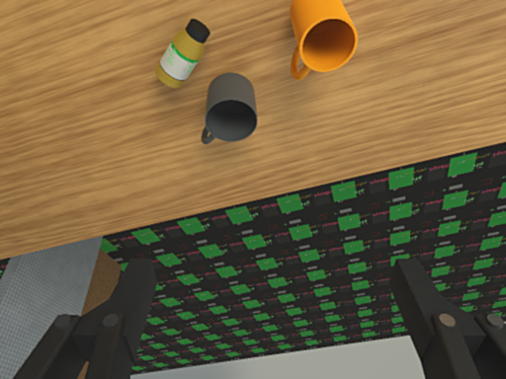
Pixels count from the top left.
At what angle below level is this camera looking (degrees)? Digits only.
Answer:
41
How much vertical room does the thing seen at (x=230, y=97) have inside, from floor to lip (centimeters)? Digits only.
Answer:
6.7
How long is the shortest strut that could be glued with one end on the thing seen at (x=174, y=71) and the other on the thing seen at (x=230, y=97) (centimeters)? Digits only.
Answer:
3.8
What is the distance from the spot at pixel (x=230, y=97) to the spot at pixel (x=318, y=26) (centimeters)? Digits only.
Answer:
15.4
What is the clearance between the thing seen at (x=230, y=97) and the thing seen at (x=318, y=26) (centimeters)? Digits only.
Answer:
6.8
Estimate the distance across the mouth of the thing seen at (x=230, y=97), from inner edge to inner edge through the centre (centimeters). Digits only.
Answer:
7.5
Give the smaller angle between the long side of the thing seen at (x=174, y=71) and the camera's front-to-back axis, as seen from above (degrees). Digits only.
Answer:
39
